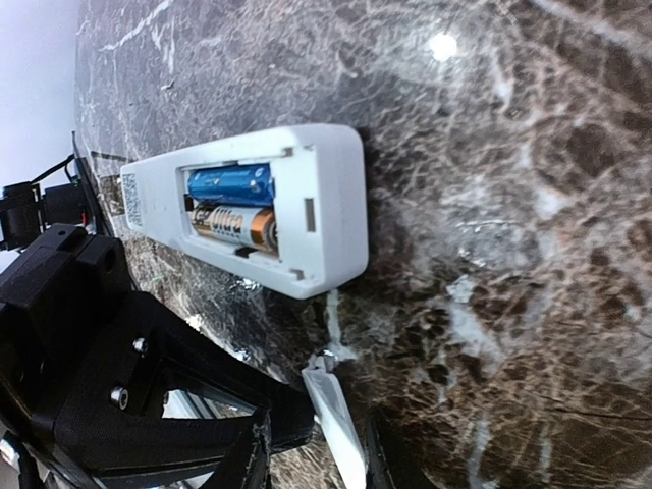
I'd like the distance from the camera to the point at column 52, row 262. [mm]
Roughly 83 mm.

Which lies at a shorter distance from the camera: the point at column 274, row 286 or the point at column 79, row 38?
The point at column 274, row 286.

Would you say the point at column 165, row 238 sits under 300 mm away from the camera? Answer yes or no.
Yes.

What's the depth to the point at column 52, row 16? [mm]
Roughly 372 mm.

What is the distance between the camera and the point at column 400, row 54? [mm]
Roughly 62 mm.

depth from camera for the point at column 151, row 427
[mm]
Roughly 82 mm.

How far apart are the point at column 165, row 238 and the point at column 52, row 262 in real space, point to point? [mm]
Roughly 47 mm.

